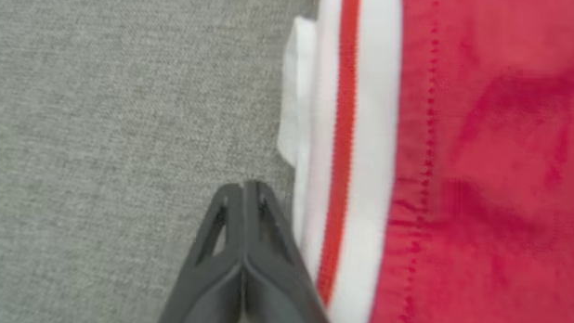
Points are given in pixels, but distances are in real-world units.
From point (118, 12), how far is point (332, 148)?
9.2cm

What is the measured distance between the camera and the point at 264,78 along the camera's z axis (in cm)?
12.5

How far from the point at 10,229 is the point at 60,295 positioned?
0.97 inches

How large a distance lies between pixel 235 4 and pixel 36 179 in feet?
0.256

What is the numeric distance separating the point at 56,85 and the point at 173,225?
62mm

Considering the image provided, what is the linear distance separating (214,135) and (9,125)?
0.208 ft

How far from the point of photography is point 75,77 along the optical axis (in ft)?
0.432

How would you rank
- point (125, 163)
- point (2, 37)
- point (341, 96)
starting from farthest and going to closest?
1. point (2, 37)
2. point (125, 163)
3. point (341, 96)

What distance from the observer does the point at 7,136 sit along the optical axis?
124 millimetres

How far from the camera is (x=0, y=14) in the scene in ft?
0.489

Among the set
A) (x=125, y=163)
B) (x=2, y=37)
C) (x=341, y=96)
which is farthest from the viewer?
(x=2, y=37)

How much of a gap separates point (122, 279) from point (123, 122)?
4.3 cm

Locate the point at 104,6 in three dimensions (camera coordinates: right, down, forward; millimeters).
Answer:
(-60, -52, 145)

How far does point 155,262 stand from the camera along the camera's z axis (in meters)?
0.105

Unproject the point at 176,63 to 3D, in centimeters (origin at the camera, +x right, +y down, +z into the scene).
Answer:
(-3.2, -2.9, 13.0)

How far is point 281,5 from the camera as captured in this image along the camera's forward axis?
0.450 ft

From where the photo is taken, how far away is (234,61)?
12.9 cm

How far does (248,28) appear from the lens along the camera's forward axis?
5.28 inches

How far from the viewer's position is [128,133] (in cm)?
12.1

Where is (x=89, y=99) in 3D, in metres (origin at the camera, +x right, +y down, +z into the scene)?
(-0.057, -0.018, 0.127)

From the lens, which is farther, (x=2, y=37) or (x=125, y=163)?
(x=2, y=37)
